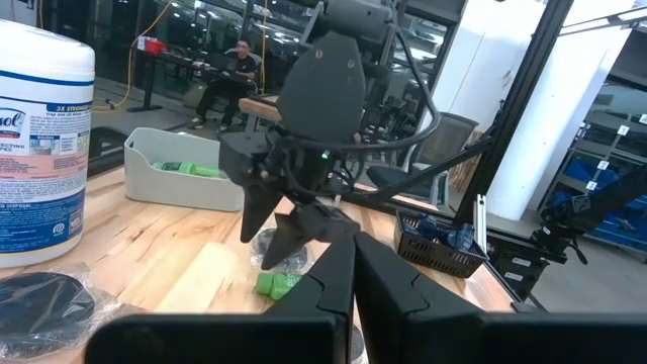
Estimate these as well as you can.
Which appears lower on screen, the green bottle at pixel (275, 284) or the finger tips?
The green bottle at pixel (275, 284).

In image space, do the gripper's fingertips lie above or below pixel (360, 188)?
Below.

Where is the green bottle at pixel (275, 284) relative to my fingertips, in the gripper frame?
6.8 centimetres left, 17.6 centimetres down, 21.2 centimetres forward.

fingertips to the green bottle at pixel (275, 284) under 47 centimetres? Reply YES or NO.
YES.

